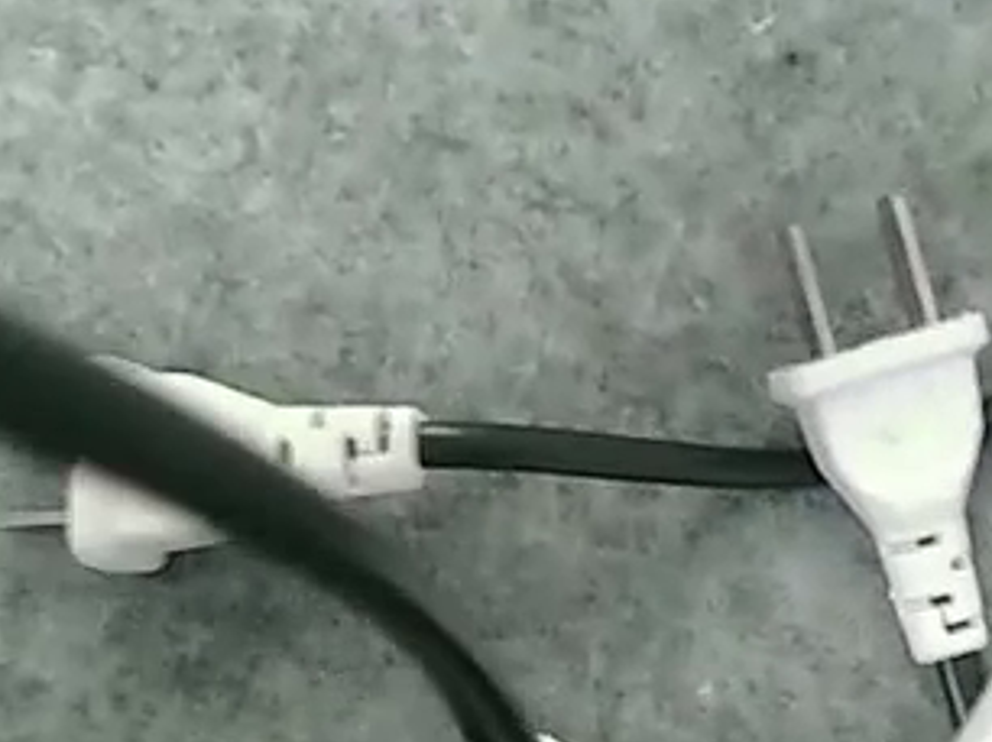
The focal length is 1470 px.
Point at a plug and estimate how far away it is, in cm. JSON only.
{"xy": [893, 406], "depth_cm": 15.6}
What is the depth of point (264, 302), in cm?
17.1
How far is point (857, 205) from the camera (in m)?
0.175
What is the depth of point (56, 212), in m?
0.171
